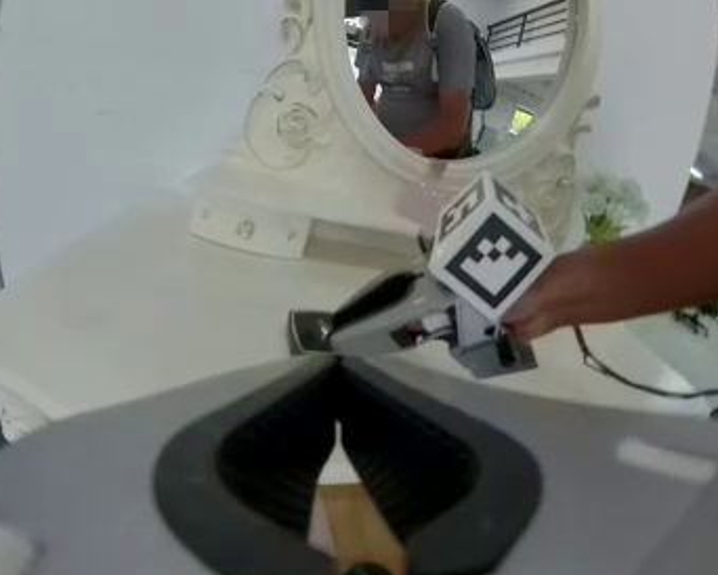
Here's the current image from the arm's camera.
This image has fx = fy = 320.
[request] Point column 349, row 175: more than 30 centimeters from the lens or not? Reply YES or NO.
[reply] YES.
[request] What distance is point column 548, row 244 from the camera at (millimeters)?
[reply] ~207 millimeters.
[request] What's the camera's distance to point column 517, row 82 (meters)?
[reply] ~0.492 meters.
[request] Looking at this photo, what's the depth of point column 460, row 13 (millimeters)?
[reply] ~414 millimeters.
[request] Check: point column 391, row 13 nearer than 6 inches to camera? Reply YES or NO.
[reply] NO.
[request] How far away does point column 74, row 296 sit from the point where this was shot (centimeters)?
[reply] ~25.5 centimeters.
